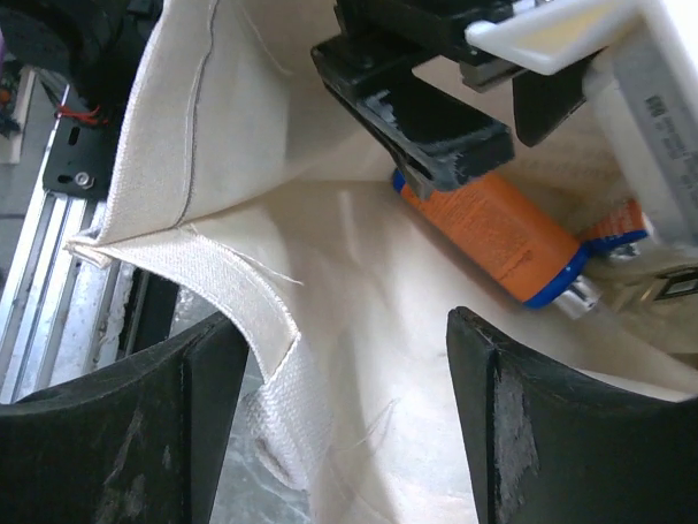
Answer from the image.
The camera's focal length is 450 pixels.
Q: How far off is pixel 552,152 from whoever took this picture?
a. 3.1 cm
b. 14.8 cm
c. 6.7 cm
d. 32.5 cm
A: d.
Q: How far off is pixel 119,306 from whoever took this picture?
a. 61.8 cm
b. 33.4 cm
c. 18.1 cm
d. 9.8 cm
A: b.
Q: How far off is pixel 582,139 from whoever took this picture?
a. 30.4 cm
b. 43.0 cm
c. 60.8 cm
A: a.
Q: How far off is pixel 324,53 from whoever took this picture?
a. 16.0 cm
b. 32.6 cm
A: a.
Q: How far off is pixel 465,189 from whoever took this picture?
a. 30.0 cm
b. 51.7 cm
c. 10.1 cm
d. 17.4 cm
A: a.
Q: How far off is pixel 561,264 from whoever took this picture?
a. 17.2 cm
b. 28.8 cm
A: b.
